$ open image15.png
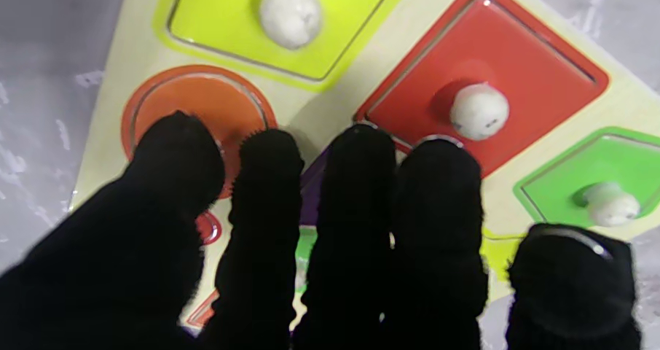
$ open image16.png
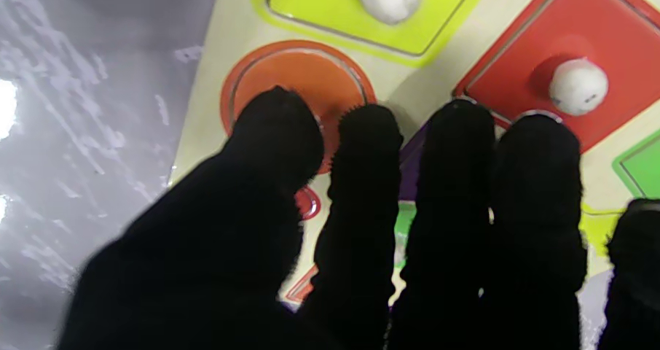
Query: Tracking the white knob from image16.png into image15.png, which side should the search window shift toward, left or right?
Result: left
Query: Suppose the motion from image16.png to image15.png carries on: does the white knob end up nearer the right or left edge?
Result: left
